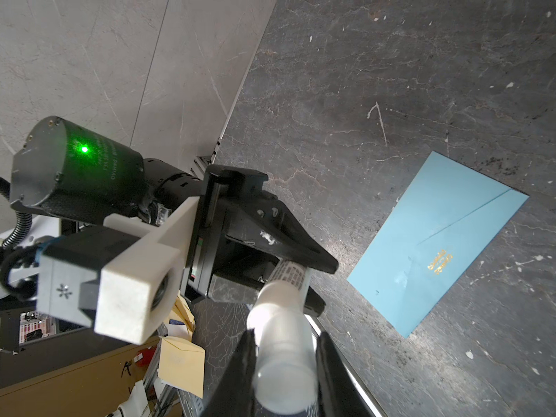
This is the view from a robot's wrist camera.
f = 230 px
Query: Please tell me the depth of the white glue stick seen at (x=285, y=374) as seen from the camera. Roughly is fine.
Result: 7 centimetres.
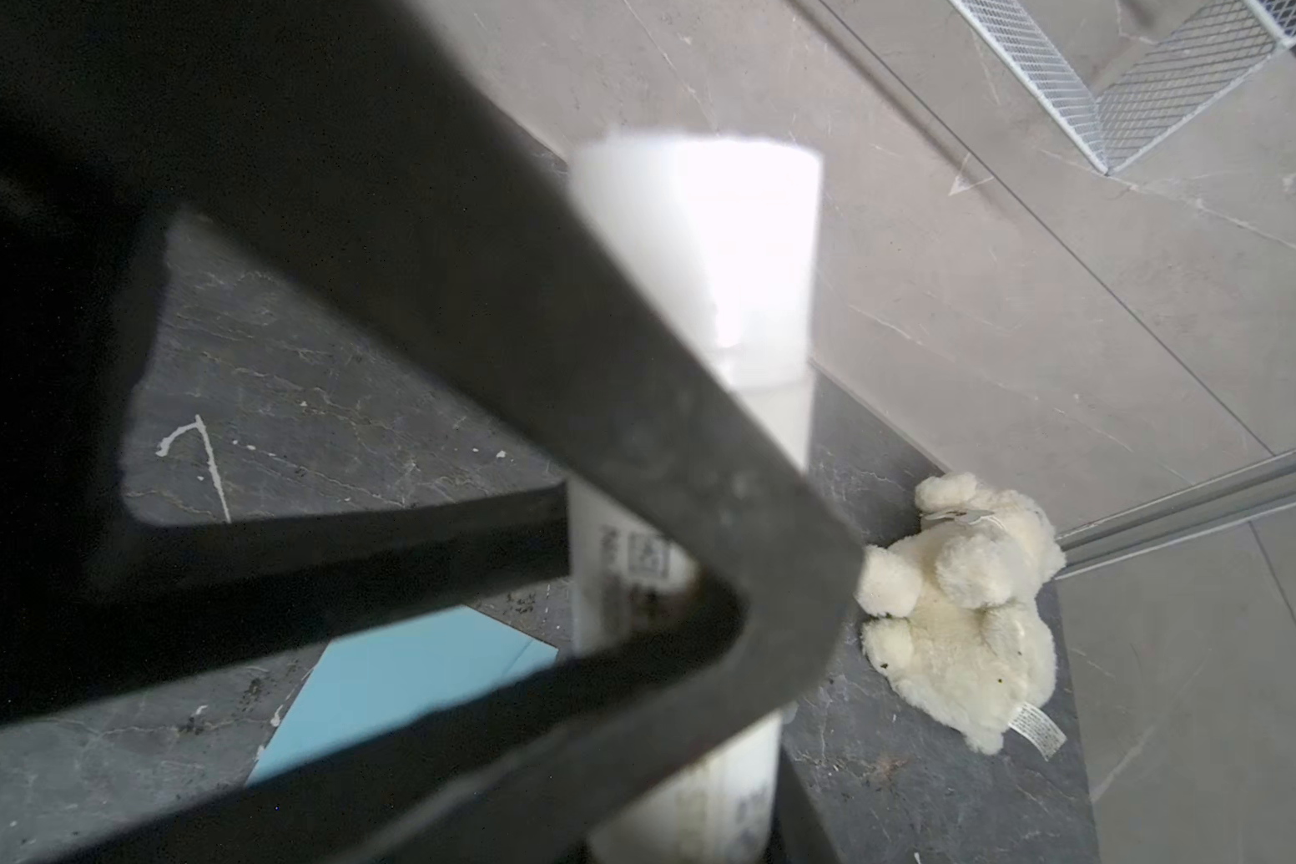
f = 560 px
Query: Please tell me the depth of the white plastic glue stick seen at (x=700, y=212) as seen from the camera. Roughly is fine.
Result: 4 centimetres.
